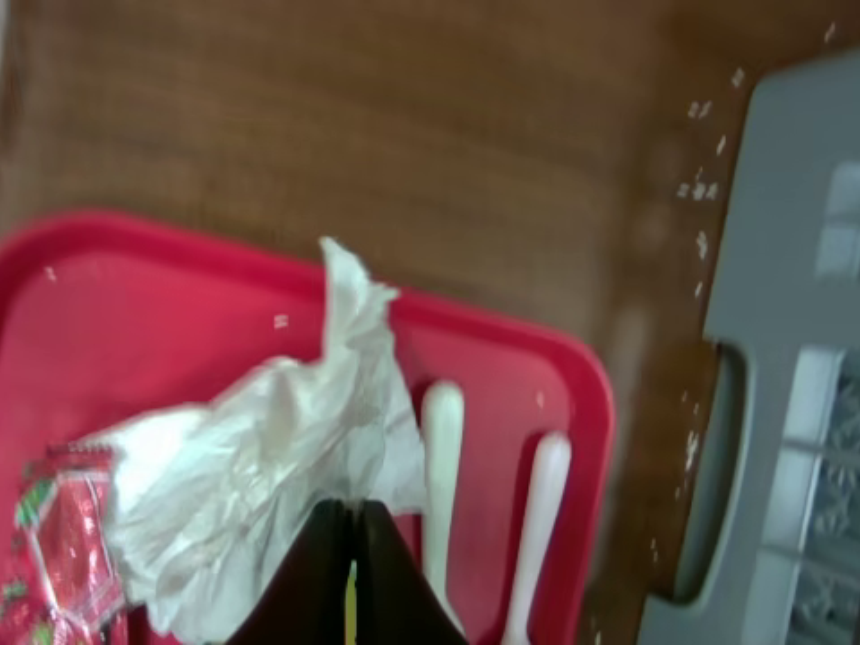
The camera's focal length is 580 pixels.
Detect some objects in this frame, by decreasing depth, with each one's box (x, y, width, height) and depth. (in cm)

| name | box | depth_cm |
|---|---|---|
| white plastic utensil handle | [502, 434, 70, 211] | 29.8 |
| white plastic utensil handle | [421, 382, 43, 249] | 27.5 |

